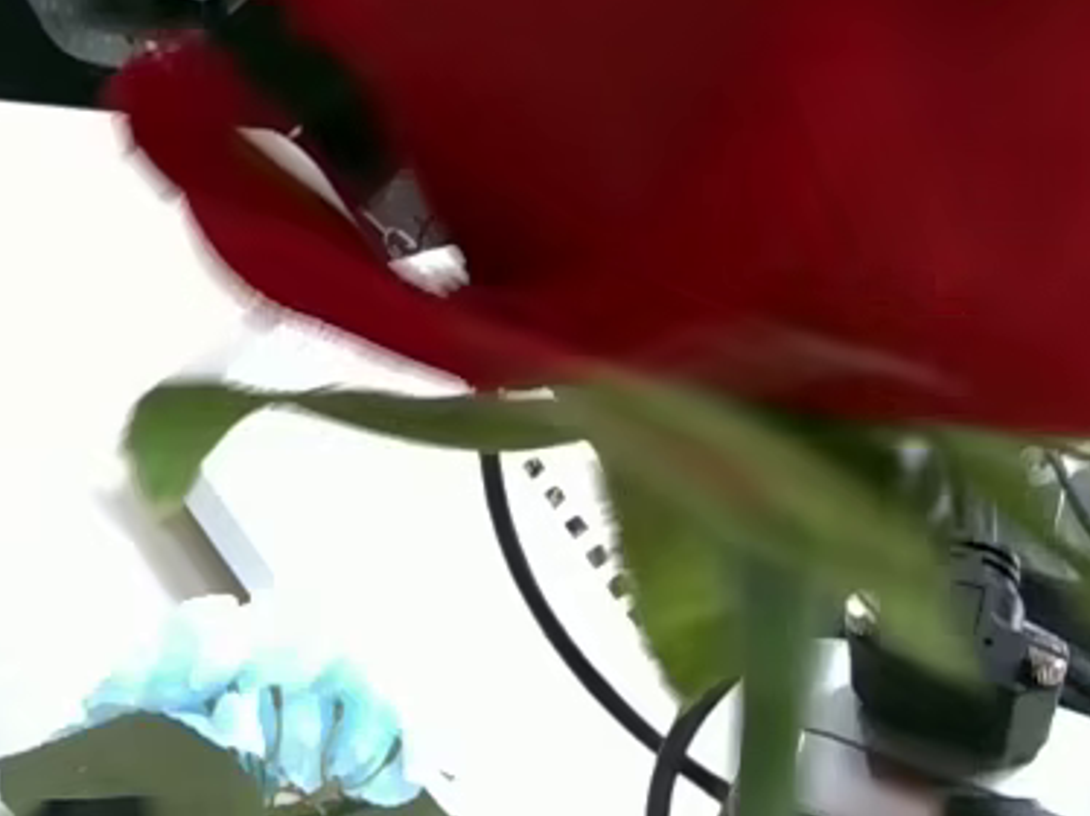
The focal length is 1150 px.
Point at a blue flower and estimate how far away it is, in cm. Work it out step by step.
Position in the image: (225, 674)
Opposite edges: (147, 652), (400, 750)
Size in the image = √((400 - 147)² + (750 - 652)²) = 271 px
True size ≈ 11.0 cm
Depth = focal length · true size / size in the image = 1150 · 11.0 / 271 = 46.7 cm
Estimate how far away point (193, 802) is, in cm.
43.3
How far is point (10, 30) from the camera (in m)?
1.98
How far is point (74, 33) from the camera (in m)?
2.02
